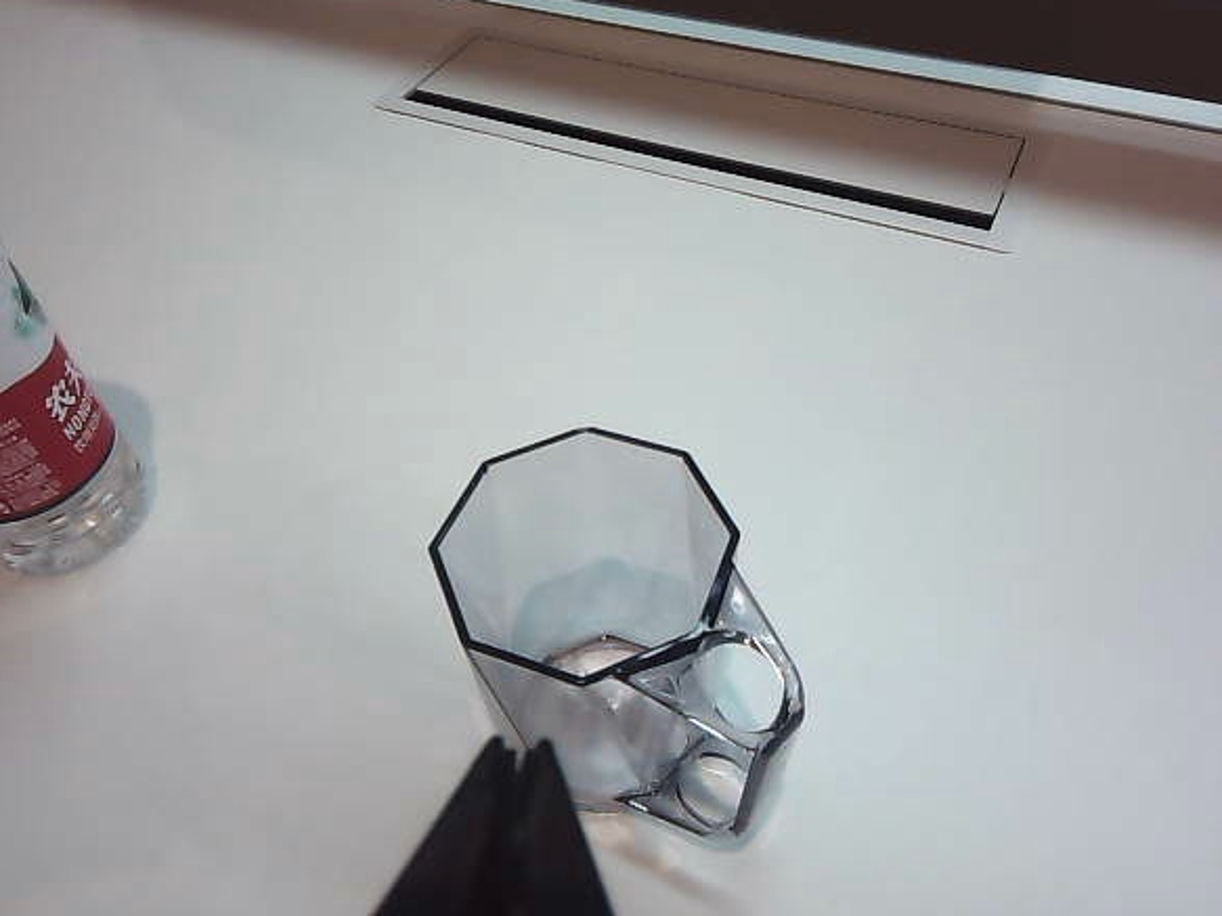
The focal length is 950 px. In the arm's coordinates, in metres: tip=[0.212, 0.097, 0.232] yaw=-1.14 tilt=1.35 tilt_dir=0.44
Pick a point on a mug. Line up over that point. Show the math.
Mug: pixel (604, 613)
Going straight down, the gripper lands: below the image
Error right in the image ≈ -0.001 m
Error up in the image ≈ 0.146 m
Image right, in the arm's axes = (cos(yaw), sin(yaw)) = (cos(-1.14), sin(-1.14)) = (0.418, -0.909)
Image up, in the arm's axes = (-sin(yaw), cos(yaw)) = (0.909, 0.418)
Move = error right * image right + error up * image up = -0.001 * (0.418, -0.909) + 0.146 * (0.909, 0.418) = (0.132, 0.062) m
Goal = tip + move = (0.212, 0.097) + (0.132, 0.062) = (0.344, 0.159) m
Distance to move = sqrt(0.132^2 + 0.062^2) = 0.146 m
Lined up before moving (within 0.02 m)? 0.146 >= 0.02, so no
